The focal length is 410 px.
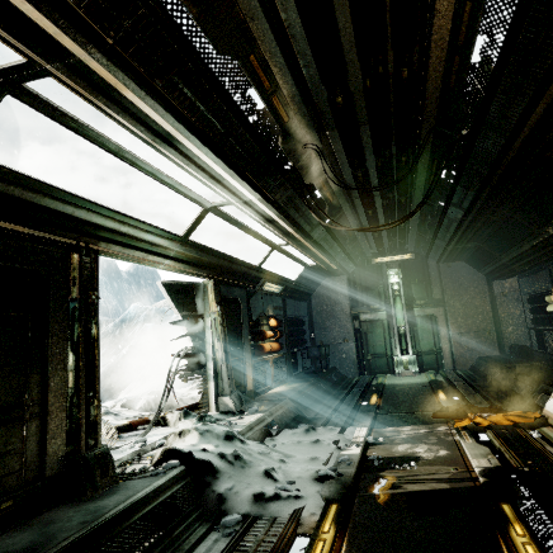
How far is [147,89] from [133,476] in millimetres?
4198

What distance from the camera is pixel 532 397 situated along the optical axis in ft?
26.4

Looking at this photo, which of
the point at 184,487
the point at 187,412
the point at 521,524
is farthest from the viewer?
the point at 187,412

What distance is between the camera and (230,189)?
595 cm

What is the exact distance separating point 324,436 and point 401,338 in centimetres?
878

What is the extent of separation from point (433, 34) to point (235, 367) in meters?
7.33

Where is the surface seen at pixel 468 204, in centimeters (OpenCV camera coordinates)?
(390, -146, 790)

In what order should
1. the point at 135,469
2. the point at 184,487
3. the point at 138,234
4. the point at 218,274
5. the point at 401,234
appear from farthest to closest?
1. the point at 401,234
2. the point at 218,274
3. the point at 138,234
4. the point at 135,469
5. the point at 184,487

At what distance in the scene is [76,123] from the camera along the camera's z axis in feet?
12.9

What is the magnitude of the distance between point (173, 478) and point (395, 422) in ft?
15.7

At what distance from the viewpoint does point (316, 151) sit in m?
5.97

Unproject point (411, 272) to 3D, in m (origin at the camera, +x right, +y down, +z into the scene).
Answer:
(5.40, -0.20, 15.83)

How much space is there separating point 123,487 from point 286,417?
441cm

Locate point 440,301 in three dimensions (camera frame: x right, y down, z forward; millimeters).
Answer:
(6375, 930, 15371)

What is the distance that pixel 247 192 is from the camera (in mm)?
6111

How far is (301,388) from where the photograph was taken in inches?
431

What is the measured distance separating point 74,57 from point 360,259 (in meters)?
13.8

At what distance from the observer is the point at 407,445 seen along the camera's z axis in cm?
647

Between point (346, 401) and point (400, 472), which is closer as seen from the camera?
point (400, 472)

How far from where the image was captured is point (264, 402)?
9295 mm

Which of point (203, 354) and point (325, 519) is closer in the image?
point (325, 519)

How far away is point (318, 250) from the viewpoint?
36.1 ft

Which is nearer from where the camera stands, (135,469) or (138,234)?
(135,469)
